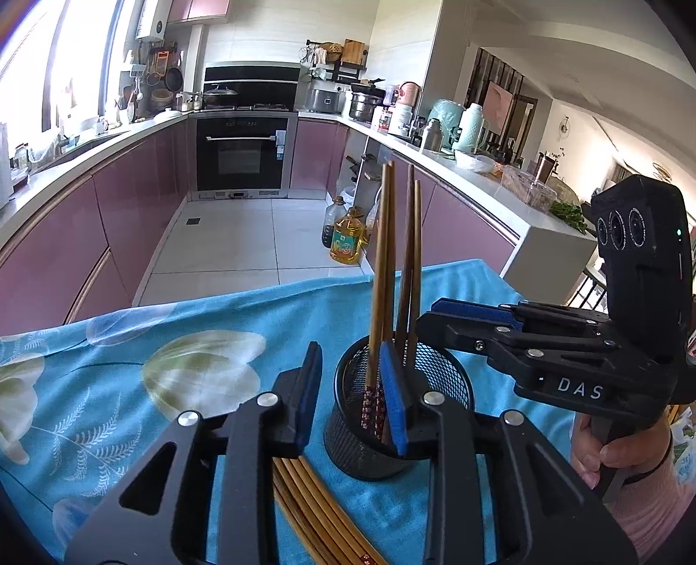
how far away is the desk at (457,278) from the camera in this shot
about 42.4 cm
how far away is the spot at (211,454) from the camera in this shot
about 6.1 cm
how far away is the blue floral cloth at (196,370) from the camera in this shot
about 21.7 cm
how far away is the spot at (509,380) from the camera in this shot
about 27.3 cm
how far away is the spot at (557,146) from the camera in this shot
about 309.4 cm
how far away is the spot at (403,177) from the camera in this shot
about 111.6 cm
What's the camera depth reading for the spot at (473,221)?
about 73.0 cm
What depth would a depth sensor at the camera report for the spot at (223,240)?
about 163.9 cm
